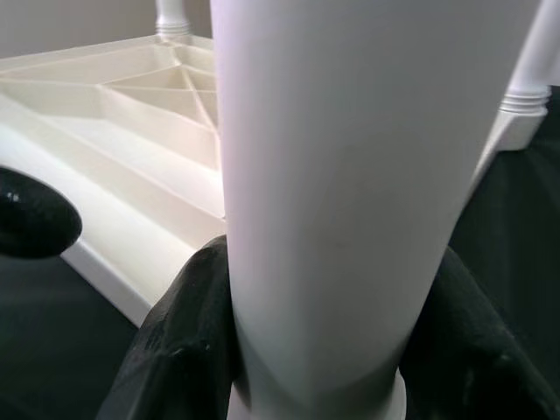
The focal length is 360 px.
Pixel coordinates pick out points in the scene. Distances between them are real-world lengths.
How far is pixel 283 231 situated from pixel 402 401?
4.9 cm

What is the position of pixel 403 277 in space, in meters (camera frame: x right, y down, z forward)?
(0.019, 0.011, 0.053)

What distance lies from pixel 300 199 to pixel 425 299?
3.1 centimetres

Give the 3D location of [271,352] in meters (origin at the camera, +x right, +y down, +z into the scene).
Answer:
(-0.001, 0.025, 0.060)

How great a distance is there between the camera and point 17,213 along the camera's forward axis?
80mm

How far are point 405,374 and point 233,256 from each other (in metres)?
0.039

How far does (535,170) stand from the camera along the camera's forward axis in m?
0.279

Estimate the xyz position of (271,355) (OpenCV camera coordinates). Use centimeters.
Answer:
(-0.1, 2.6, 6.0)

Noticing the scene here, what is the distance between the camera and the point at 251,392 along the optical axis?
0.222ft

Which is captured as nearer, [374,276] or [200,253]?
[374,276]

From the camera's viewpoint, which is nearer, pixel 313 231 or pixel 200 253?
pixel 313 231

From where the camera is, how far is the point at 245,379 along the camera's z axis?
0.067 m

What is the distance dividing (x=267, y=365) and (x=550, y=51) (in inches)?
12.48

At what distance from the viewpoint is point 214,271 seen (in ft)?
0.217

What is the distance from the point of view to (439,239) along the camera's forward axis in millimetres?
53

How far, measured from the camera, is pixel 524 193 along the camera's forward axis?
0.826 ft

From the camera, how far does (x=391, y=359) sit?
0.062m

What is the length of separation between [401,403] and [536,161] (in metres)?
0.294

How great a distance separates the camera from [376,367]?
60 mm

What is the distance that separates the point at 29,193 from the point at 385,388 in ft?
0.285
